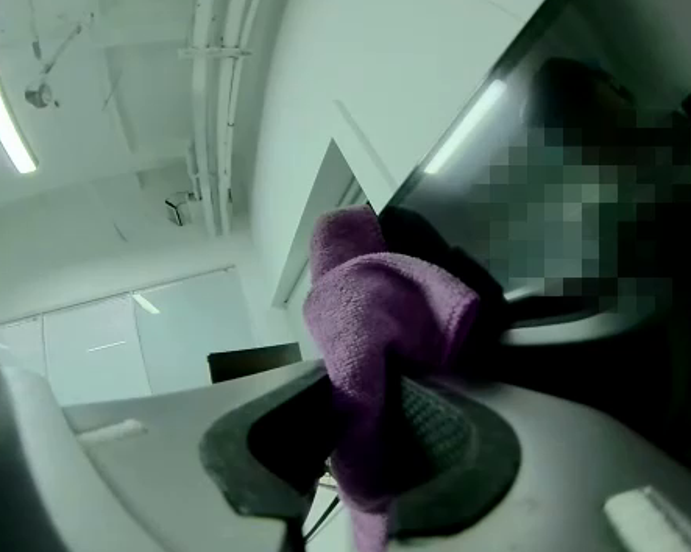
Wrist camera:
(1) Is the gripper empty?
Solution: No, it's holding something.
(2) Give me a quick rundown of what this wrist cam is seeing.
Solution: Two dark gripper fingers are holding a bunched-up purple cloth in the middle of the view. Behind it is a white room with exposed ceiling pipes, a strip light and glass panels on the left. A dark glossy surface with a pixelated patch fills the upper right.
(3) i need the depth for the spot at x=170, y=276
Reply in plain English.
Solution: Relative to the camera, the spot at x=170, y=276 sits at a depth of 2.35 meters.
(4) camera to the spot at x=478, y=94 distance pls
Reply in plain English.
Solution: The distance between the camera and the spot at x=478, y=94 comes out to 0.06 meters.
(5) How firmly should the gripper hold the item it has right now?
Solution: A firm grip is fine since it's soft fabric that won't break, but keep the loose ends from snagging.
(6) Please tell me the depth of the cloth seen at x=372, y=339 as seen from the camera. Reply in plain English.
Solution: The z-distance from the camera to the cloth seen at x=372, y=339 is 0.10 meters.
